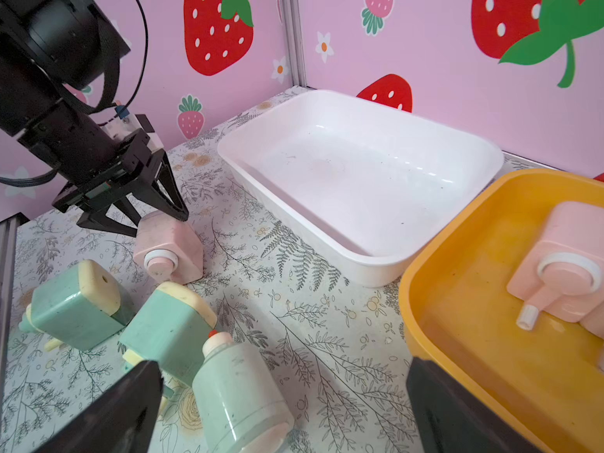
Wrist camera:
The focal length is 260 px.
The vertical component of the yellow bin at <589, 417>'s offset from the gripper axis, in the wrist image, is 4.8 inches down.
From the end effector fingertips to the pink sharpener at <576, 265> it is 9.9 inches.
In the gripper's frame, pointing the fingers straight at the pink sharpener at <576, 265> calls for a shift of 8.9 inches right and 1.0 inches down.
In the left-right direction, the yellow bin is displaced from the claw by 9.2 inches right.
